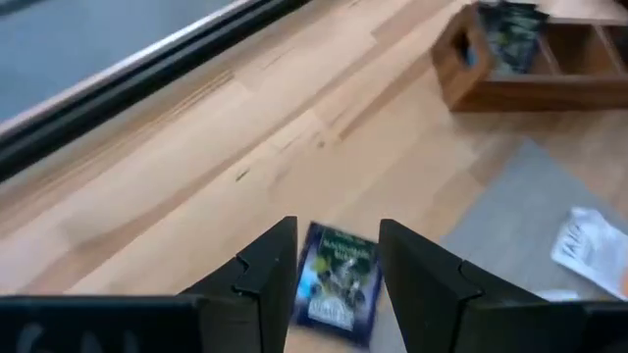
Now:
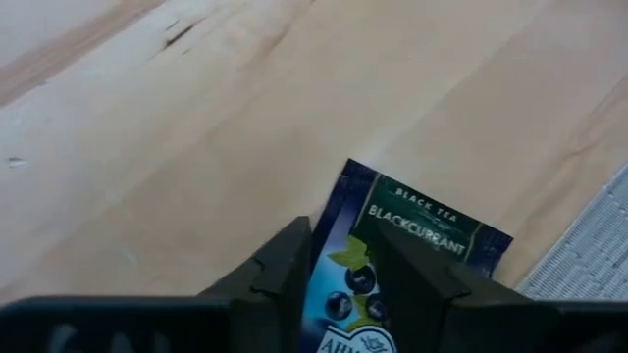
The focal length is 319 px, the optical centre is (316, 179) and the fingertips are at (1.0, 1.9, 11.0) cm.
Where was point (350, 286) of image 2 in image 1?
[320, 280]
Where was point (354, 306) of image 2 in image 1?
[323, 289]
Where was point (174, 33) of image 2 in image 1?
[240, 174]
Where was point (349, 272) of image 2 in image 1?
[319, 274]
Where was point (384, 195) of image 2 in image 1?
[329, 235]
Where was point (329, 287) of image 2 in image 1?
[310, 282]
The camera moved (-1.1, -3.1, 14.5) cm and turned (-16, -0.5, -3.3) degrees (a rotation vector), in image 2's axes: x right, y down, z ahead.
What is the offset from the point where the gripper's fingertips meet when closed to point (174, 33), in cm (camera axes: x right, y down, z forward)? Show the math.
Same point in image 1: (240, 174)
Lens distortion: small
Corrected for the turn = (240, 174) rotated by (16, 0.5, 3.3) degrees = (243, 78)
Parallax in x = 243 - 174 = 69 px
Pixels from centre = 243 - 316 = -73 px
Depth = (focal length * move right - pixels from centre * move ahead) / parallax = (319 * (-1.1) - (-73) * 14.5) / 69 = (-350.9 - (-1058.5)) / 69 = 707.6 / 69 = 10.3 cm
Right of the camera = (x - centre x) * depth / focal length = (174 - 316) * 10.3 / 319 = -4.6 cm
Down from the camera = (y - centre y) * depth / focal length = (33 - 179) * 10.3 / 319 = -4.7 cm
Offset = (right, down, depth) - fingertips = (-4.6, -4.7, 10.3) - (1.0, 1.9, 11.0) = (-5.6, -6.6, -0.7) cm
Would closing now pinch that exact spot? no
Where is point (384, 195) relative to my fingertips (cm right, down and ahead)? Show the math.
Same point in image 1: (329, 235)
Lens distortion: small
Corrected for the turn = (329, 235) rotated by (16, 0.5, 3.3) degrees = (331, 146)
Parallax in x = 331 - 384 = -53 px
Pixels from centre = 331 - 316 = 15 px
Depth = (focal length * move right - pixels from centre * move ahead) / parallax = (319 * (-1.1) - 15 * 14.5) / (-53) = (-350.9 - 217.5) / (-53) = -568.4 / (-53) = 10.7 cm
Right of the camera = (x - centre x) * depth / focal length = (384 - 316) * 10.7 / 319 = 2.3 cm
Down from the camera = (y - centre y) * depth / focal length = (195 - 179) * 10.7 / 319 = 0.5 cm
Offset = (right, down, depth) - fingertips = (2.3, 0.5, 10.7) - (1.0, 1.9, 11.0) = (1.3, -1.4, -0.3) cm
Would closing now pinch that exact spot? maybe
